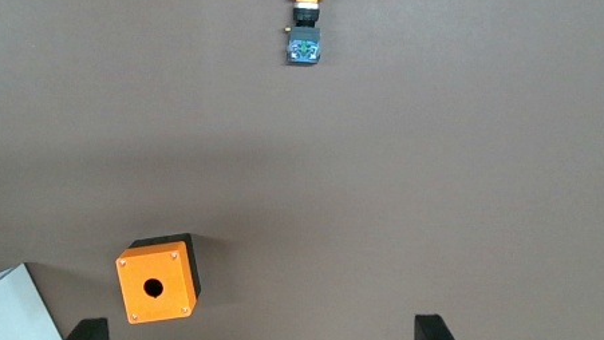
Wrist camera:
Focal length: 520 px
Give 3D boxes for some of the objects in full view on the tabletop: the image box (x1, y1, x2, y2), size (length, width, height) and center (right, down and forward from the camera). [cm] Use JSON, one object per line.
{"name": "orange and black box", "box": [115, 233, 201, 324], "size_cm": [8.5, 8.0, 6.3], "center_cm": [-16.1, 11.9, 60.7]}

